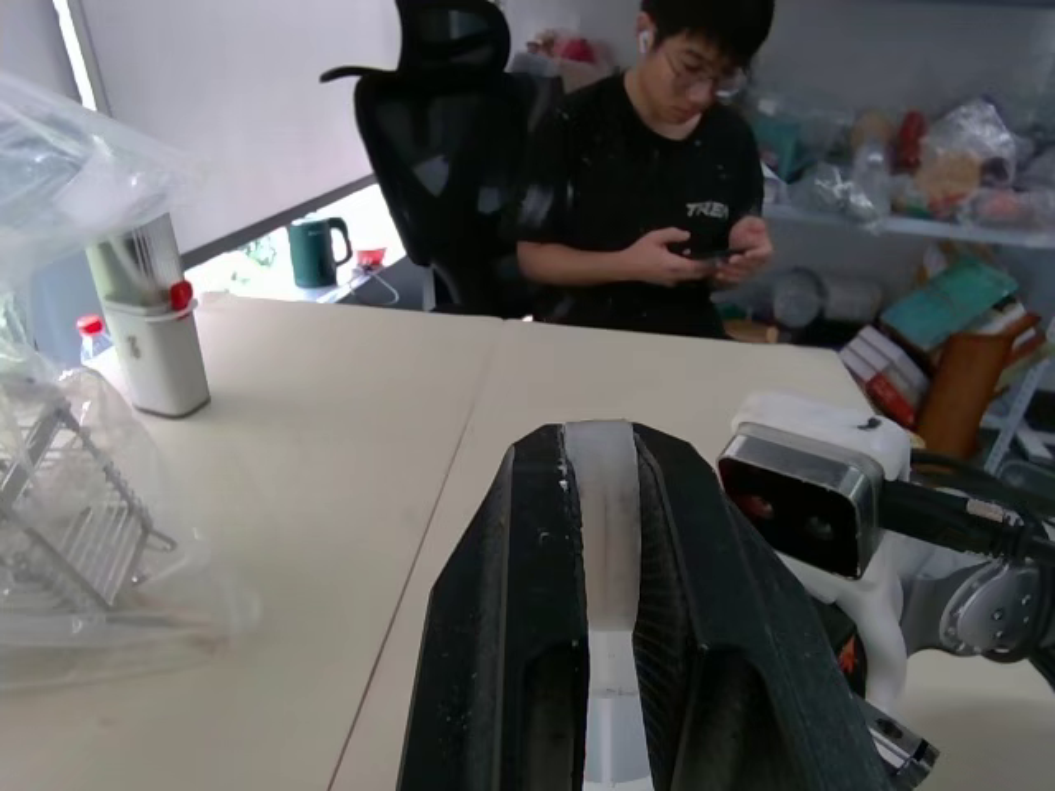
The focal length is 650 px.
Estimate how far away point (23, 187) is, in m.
0.266
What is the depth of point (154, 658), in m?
0.349
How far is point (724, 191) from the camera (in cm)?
101.1
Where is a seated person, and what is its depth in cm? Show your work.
Position in the image: (693, 167)
Edge pixels: (525, 166), (761, 169)
Size in pixels = sqrt((761 - 525)**2 + (169 - 166)**2) = 236 px
Real size ~ 37.8 cm
Distance from the camera = focal length * real size / size in pixels = 650 * 37.8 / 236 = 104.1 cm
